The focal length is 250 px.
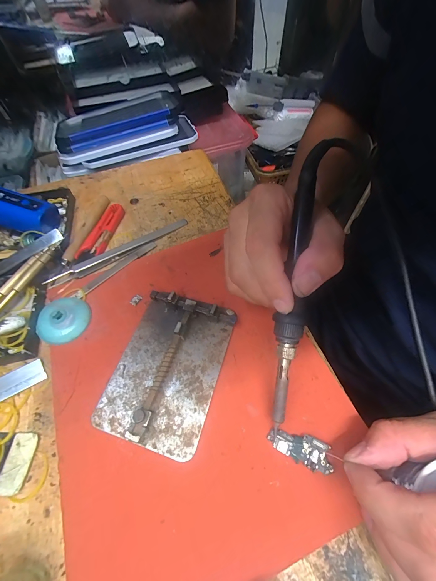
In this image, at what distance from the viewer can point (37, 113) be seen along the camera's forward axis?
1.831 ft

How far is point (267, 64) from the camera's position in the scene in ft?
3.066

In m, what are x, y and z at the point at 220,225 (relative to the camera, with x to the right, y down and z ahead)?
(0.003, -0.075, 0.288)

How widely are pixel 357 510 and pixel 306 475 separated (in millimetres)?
32

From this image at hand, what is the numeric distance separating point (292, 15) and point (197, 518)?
933mm

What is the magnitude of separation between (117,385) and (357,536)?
0.183m

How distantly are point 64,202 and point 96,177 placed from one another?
0.059m

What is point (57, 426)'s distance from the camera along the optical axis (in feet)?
0.593

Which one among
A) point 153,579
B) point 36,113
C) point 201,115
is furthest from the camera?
point 36,113

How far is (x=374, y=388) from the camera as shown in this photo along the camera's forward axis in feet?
1.067

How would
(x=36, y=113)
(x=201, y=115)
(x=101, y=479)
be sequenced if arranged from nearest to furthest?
1. (x=101, y=479)
2. (x=201, y=115)
3. (x=36, y=113)

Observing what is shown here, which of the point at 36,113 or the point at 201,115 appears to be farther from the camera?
the point at 36,113

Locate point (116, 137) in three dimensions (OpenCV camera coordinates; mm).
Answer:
(-140, -211, 342)

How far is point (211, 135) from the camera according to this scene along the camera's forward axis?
45.1cm

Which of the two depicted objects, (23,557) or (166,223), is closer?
(23,557)

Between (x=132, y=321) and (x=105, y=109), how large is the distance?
1.139 feet

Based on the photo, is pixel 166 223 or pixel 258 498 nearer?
pixel 258 498

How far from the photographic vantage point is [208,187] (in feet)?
1.056

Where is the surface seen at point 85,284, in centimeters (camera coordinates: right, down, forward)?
(-13.0, -0.6, 24.4)

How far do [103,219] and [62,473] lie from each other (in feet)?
0.780

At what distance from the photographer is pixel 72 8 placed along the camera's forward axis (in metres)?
0.623

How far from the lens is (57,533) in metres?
0.155

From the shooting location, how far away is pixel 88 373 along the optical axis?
200mm
